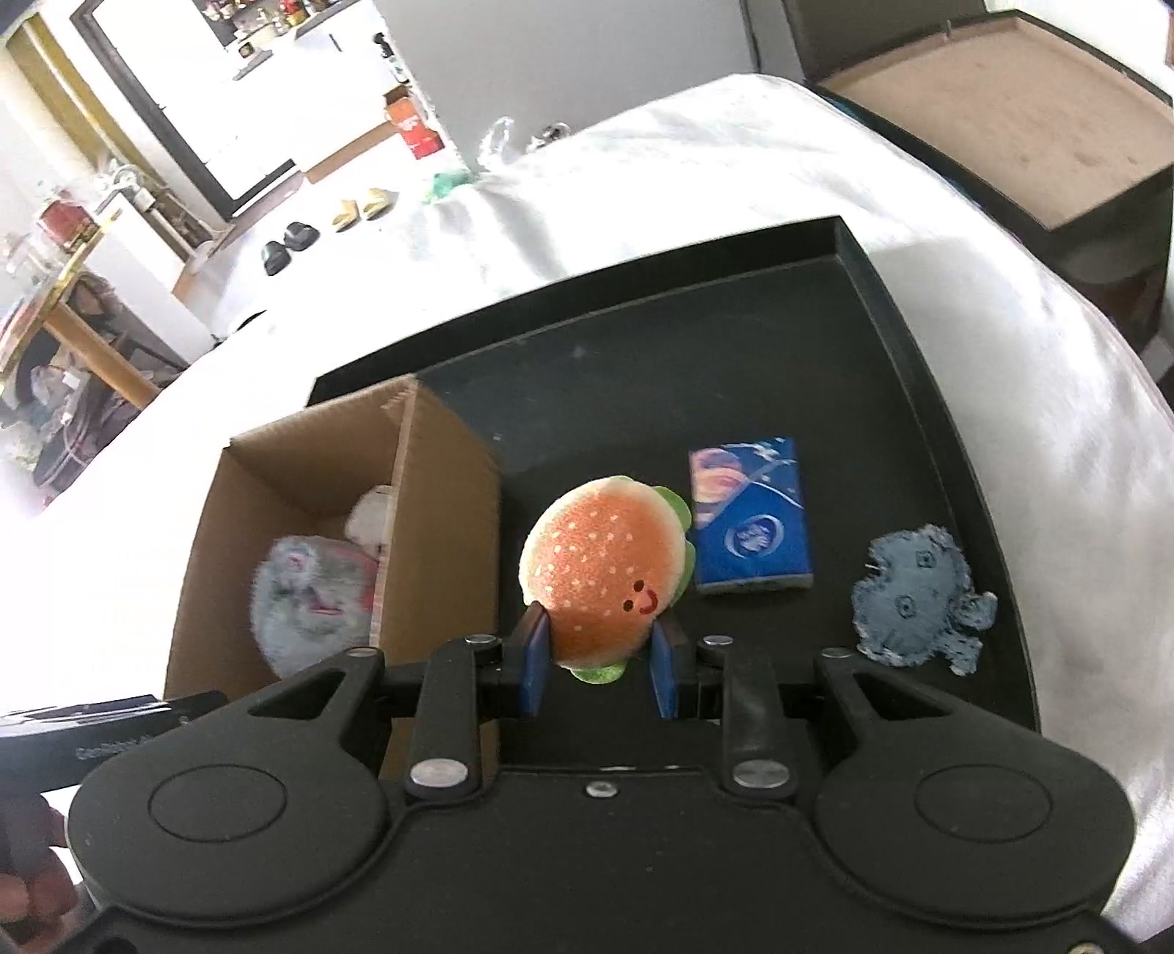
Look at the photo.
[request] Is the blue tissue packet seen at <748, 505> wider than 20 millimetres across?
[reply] Yes.
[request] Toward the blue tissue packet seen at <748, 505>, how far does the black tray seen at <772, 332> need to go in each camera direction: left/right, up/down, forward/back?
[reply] 34 millimetres left, 95 millimetres down, 63 millimetres back.
